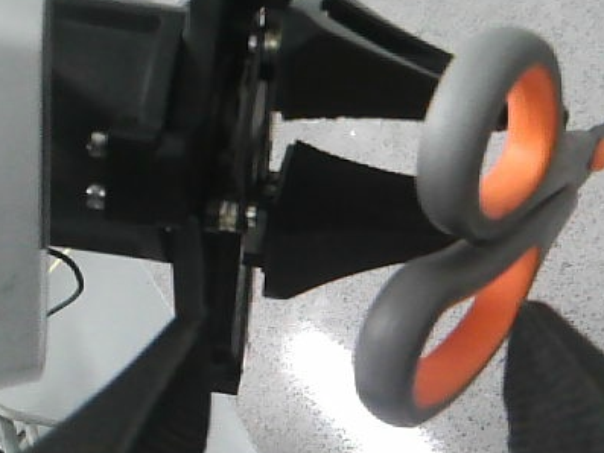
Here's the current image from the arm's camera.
[request] Distance of the point at (26,107) from the lens?
[reply] 11 cm, roughly.
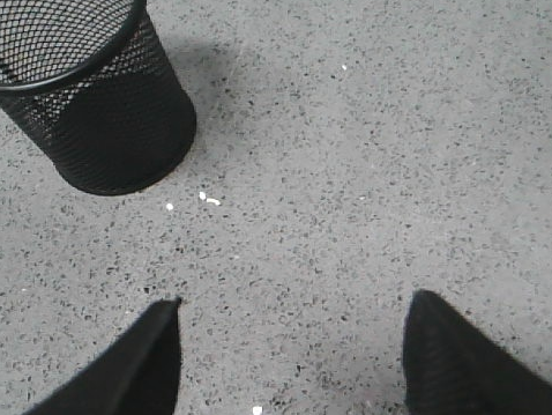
[request] Distance of the point at (508,82) from the lens?
[reply] 31 cm, roughly.
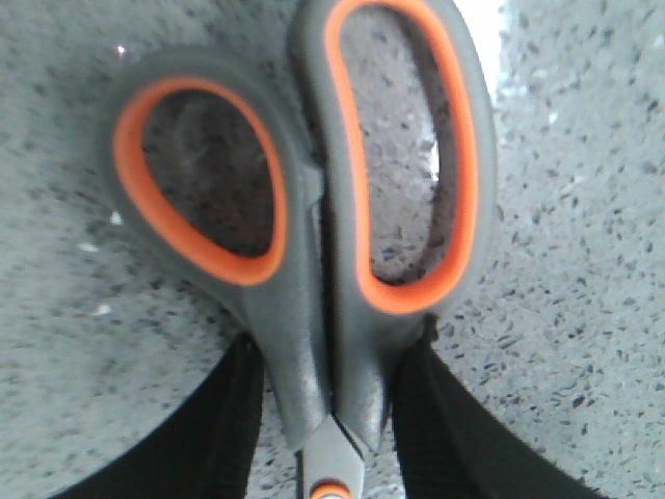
[request] Distance of the point at (617,327) from the lens?
[reply] 13 cm, roughly.
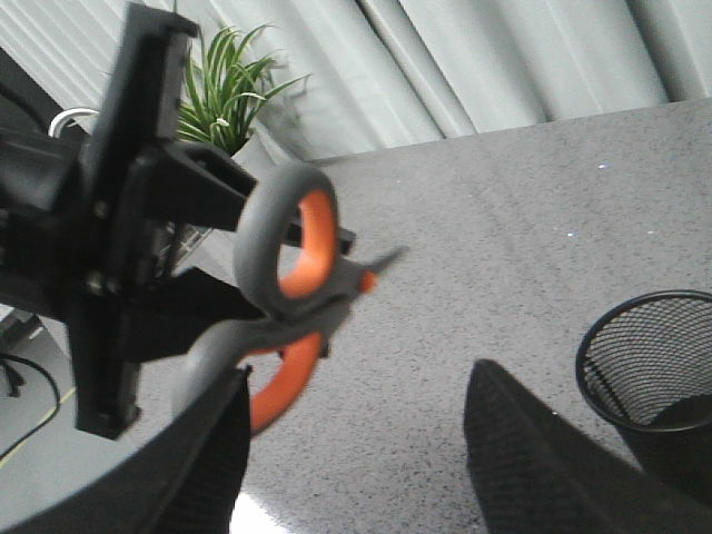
[request] Distance of the point at (508,277) from the lens?
[reply] 54 cm, roughly.
